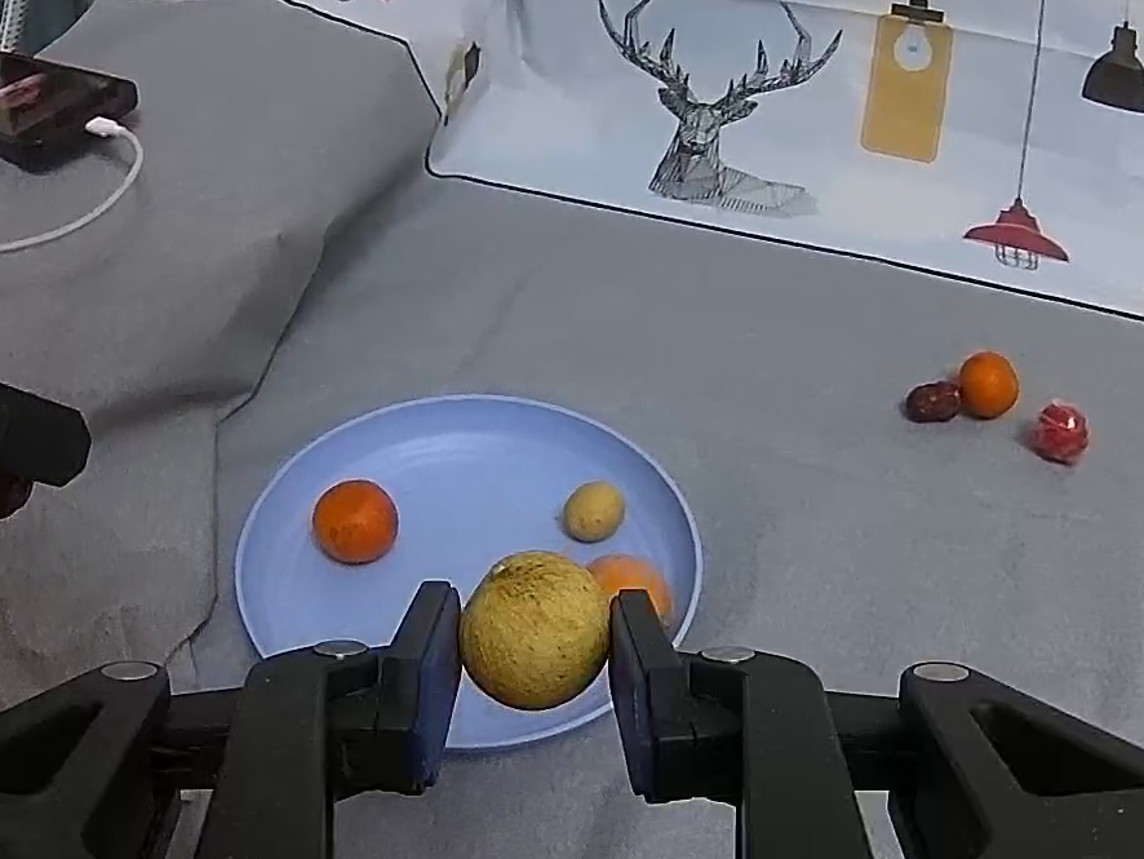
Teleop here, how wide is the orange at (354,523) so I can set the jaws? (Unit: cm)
3.8 cm.
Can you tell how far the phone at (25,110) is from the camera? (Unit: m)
0.438 m.
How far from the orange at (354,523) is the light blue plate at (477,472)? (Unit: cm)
7.7 cm.
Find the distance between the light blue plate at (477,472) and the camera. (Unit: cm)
46.9 cm.
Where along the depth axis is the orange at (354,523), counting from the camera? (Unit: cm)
41.3 cm.
